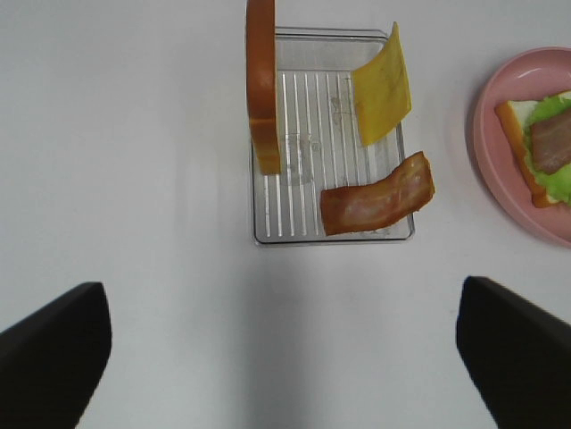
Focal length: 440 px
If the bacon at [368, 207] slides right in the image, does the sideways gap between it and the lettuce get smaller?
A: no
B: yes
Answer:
B
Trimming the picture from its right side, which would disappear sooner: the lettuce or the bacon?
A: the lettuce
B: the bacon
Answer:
A
